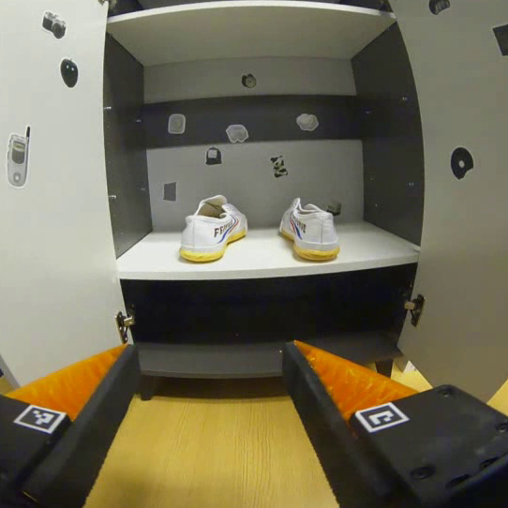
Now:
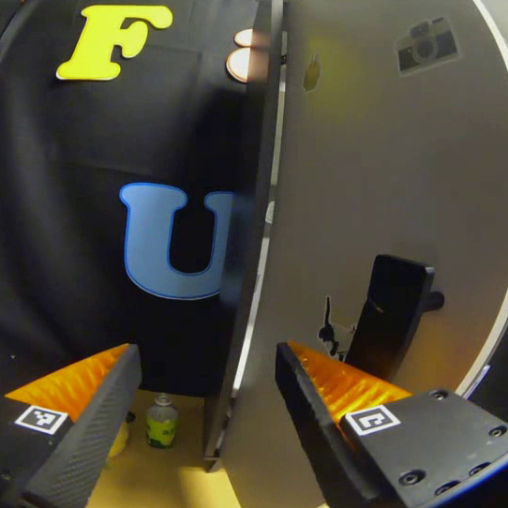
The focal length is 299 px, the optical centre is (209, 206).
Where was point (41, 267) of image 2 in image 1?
hidden
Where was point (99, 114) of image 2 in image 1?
hidden
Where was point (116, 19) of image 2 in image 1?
hidden
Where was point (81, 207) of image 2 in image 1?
hidden
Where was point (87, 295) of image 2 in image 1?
hidden
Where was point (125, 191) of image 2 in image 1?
hidden
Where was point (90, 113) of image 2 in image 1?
hidden
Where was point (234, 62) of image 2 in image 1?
hidden
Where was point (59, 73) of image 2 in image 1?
hidden
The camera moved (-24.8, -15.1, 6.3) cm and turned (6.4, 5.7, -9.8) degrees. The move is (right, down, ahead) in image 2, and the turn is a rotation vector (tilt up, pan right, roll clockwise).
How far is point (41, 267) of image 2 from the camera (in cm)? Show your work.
In image 1: hidden, so can't triangulate
Depth ≈ 65.1 cm
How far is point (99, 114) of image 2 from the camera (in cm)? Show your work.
In image 1: hidden, so can't triangulate
Depth ≈ 66.6 cm
